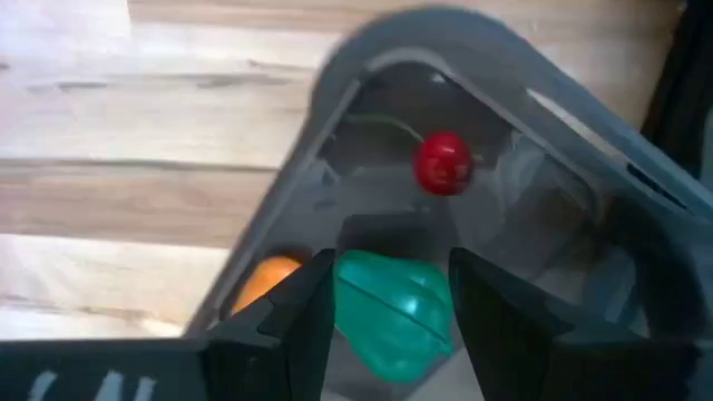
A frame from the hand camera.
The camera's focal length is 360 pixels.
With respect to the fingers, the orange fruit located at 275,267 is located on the left.
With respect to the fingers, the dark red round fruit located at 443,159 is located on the right.
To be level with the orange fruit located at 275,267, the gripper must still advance 4.5 cm.
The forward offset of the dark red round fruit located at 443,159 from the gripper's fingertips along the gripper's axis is 4.3 cm.
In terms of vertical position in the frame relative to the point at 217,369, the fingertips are further up.
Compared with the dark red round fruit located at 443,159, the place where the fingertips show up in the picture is lower.
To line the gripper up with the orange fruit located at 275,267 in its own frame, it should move 5.0 cm left and 2.9 cm down.
